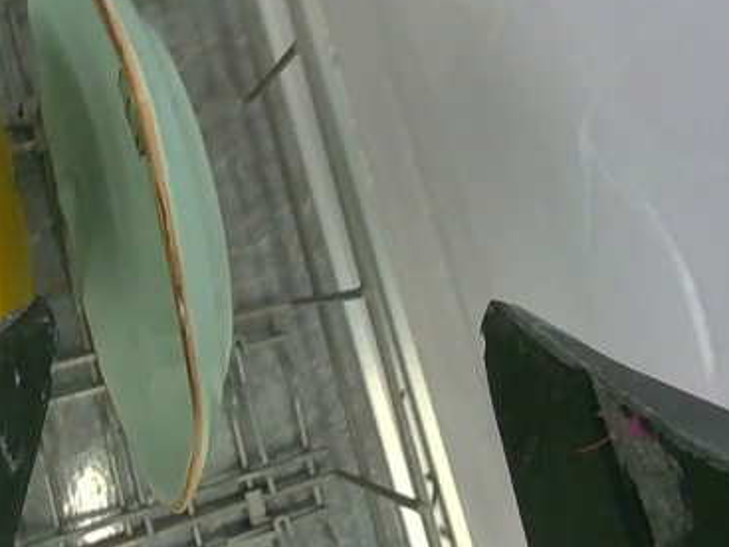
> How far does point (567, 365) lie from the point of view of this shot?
114 millimeters
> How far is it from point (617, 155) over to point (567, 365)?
192 millimeters
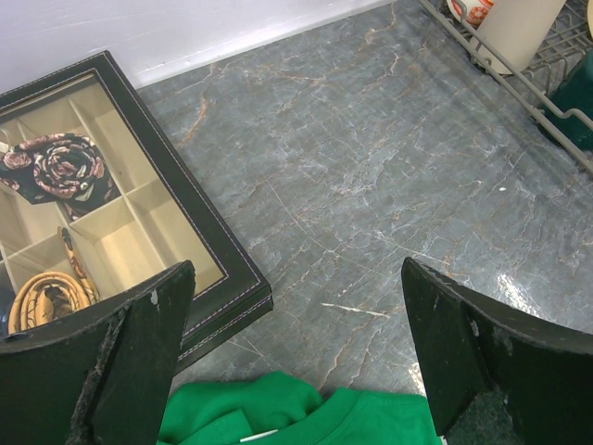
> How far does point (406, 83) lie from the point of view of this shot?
497 millimeters
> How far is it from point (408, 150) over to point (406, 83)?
114 millimeters
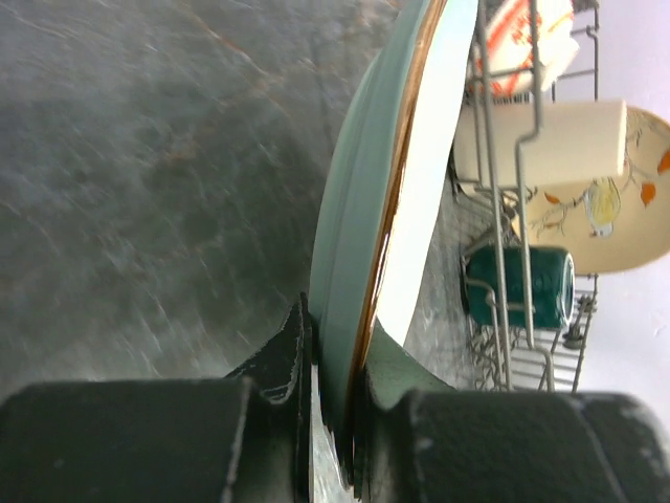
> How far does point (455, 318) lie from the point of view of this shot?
414 millimeters
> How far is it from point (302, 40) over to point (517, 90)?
226 millimeters
